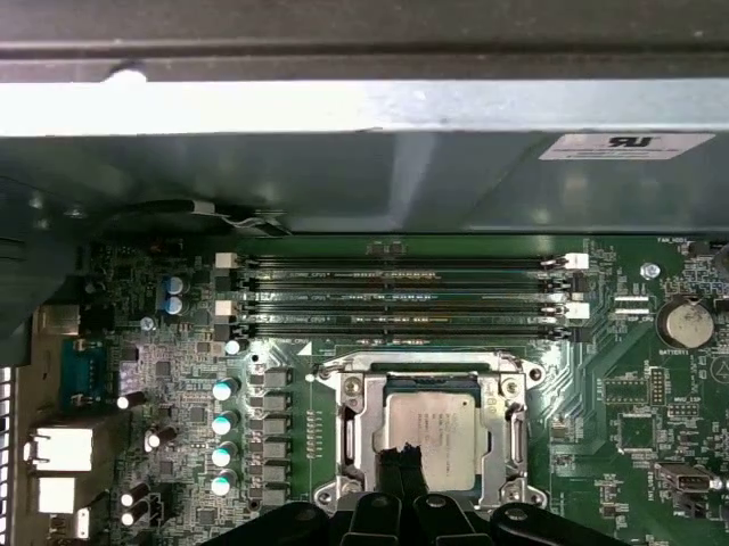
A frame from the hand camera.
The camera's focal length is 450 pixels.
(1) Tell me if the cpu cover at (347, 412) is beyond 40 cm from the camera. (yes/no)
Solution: No
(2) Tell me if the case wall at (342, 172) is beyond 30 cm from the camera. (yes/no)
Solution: No
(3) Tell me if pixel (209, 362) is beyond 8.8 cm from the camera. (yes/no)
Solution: Yes
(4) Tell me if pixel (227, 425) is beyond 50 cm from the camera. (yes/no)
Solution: No
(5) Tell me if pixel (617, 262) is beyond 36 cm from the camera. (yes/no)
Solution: No
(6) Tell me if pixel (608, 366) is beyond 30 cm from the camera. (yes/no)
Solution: No
